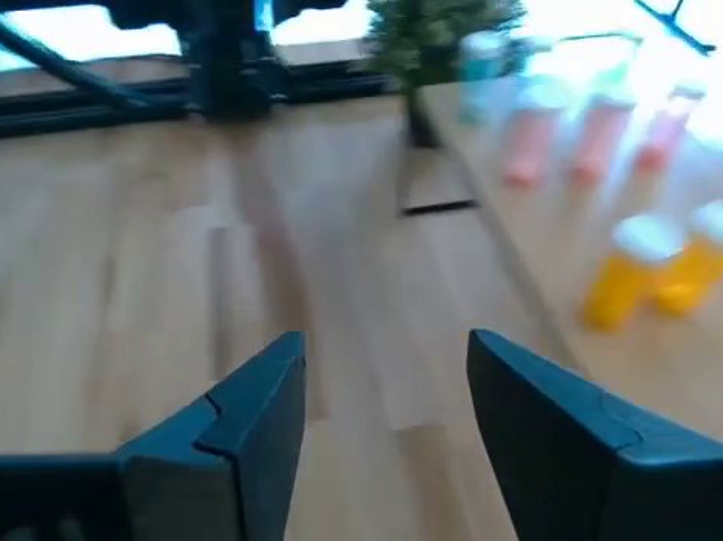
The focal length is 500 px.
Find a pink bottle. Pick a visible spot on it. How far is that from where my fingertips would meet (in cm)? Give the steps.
Where the fingertips would meet: at (395, 350), depth ≈ 10.9 cm
Pink bottle: at (612, 102), depth ≈ 31.4 cm
Ahead = object depth - fingertip depth = 31.4 - 10.9 = 20.5 cm
Right of the fingertips ≈ 15.8 cm
Down from the fingertips ≈ -12.2 cm
Distance = sqrt(ahead^2 + right^2 + down^2) = sqrt(20.5^2 + 15.8^2 + (-12.2)^2) = 28.6 cm
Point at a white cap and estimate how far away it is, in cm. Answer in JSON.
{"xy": [648, 238], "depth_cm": 22.1}
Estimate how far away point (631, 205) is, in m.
0.326
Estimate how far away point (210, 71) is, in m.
0.623
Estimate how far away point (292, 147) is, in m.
0.620
